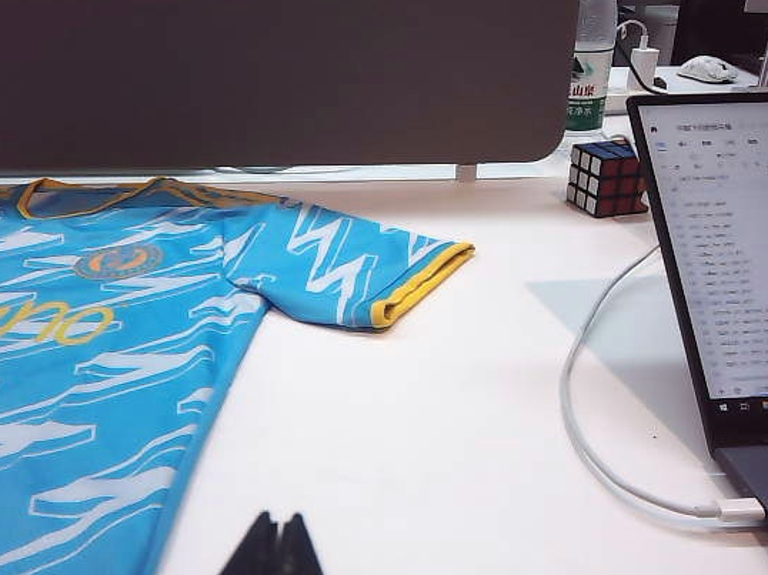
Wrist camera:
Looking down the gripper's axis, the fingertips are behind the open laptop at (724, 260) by 9.6 in.
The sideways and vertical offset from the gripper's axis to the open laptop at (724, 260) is 8.0 in to the right and 3.4 in down.
